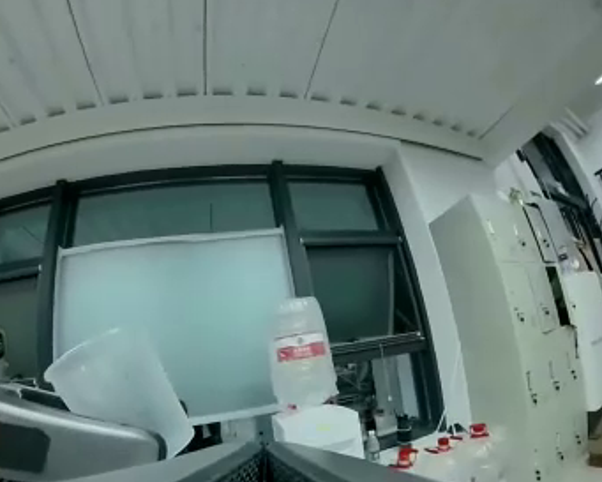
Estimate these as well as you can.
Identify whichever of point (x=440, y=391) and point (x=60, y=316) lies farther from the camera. point (x=440, y=391)
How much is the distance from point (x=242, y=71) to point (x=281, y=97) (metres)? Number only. 0.37
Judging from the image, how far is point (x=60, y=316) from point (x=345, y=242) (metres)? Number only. 2.02
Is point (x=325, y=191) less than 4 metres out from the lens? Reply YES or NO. YES.
